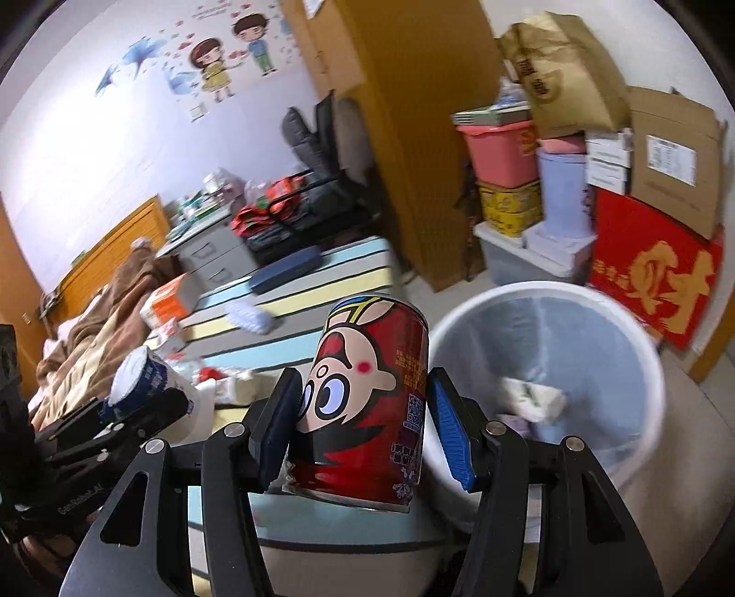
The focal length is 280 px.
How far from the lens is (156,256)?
0.969 metres

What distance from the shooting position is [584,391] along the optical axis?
24.2 centimetres

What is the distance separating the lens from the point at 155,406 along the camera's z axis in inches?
4.54

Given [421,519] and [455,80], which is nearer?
[421,519]

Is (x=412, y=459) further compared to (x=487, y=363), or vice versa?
(x=487, y=363)

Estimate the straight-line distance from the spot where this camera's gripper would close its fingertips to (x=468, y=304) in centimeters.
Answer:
19.3

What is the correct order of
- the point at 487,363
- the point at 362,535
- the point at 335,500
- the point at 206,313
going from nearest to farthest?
1. the point at 335,500
2. the point at 362,535
3. the point at 487,363
4. the point at 206,313

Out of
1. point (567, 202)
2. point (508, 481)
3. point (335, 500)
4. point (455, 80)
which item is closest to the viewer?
point (508, 481)

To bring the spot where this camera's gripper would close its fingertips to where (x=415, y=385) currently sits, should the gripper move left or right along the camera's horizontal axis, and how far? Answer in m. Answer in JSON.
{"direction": "right", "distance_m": 0.020}

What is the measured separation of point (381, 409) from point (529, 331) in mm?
284

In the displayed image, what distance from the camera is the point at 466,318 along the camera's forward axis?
11.01 inches

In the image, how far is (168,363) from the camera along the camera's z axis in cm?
29.8

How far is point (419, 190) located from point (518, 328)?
68.3 centimetres

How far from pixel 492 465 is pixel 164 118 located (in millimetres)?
1802

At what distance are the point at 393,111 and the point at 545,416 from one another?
0.829 m

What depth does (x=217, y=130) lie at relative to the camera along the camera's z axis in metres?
1.155

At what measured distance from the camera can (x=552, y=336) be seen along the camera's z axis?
0.276 metres

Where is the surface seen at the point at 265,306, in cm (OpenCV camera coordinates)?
(-15.5, 0.3, 44.3)

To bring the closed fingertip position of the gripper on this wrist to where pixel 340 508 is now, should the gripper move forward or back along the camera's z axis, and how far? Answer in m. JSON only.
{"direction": "forward", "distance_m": 0.044}

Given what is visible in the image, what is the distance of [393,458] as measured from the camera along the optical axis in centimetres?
8.1

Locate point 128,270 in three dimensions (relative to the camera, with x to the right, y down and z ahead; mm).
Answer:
(-1031, -154, 935)

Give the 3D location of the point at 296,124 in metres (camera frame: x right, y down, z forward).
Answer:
(-0.200, -0.569, 0.746)

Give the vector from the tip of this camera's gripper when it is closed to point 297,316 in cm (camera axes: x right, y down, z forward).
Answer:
(-9.0, -2.1, 26.3)

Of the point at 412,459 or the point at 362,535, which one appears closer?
the point at 412,459

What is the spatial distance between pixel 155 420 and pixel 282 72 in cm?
165.5

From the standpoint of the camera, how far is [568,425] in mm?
246

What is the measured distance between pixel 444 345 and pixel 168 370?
0.771 ft
